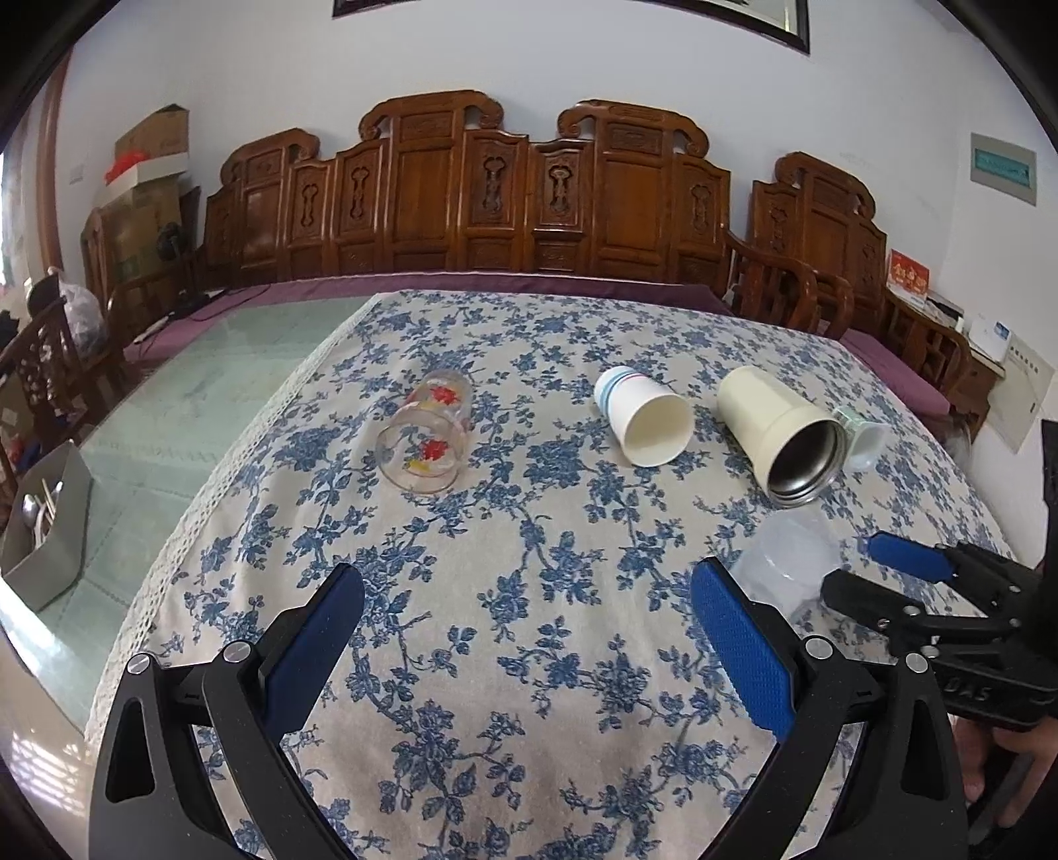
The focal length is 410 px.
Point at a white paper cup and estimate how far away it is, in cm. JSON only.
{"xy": [652, 422], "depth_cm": 33.0}
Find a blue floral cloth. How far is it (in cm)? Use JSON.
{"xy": [527, 690], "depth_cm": 19.6}
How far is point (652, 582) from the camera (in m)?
0.256
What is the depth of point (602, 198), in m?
1.158
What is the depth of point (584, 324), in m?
0.603
